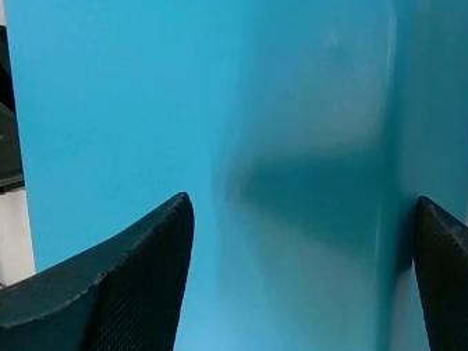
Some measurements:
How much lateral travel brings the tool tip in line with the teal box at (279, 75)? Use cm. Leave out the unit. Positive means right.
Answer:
-0.6
